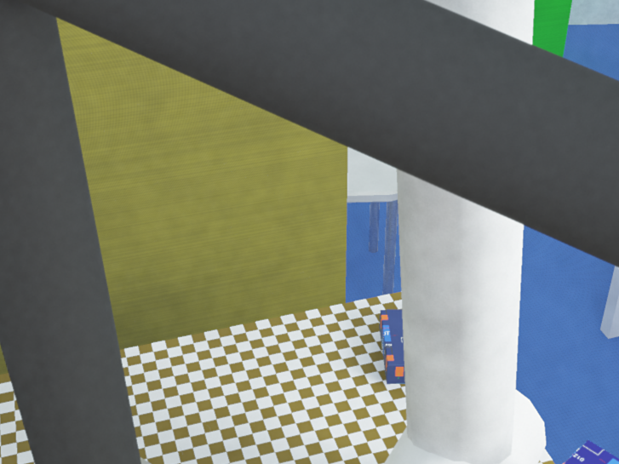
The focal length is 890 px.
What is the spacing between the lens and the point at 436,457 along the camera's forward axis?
0.656m

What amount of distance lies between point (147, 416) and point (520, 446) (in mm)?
383

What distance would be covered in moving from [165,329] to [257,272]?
171 mm

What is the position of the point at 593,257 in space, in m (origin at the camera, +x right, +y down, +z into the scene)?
(0.848, 0.076, 2.673)

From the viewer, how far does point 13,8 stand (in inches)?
14.85

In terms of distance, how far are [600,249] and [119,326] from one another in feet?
3.755

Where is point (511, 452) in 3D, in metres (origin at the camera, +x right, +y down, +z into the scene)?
(0.153, 0.167, 0.677)

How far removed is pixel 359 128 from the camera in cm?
32.7

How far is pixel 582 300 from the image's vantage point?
2510mm

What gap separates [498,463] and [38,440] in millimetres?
336

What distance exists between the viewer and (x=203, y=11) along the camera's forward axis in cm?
32.5

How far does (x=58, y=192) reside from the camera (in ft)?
1.408

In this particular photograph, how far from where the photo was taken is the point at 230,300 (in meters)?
1.422

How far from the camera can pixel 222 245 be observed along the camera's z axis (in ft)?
4.459

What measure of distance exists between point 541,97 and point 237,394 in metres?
0.664

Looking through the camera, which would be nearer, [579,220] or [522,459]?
[579,220]

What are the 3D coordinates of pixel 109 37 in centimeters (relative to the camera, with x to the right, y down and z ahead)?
(-7.9, -7.7, 35.5)

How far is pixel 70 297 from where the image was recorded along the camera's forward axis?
1.509ft

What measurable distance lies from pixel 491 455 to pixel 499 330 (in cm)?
11.6

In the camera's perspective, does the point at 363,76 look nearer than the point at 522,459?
Yes
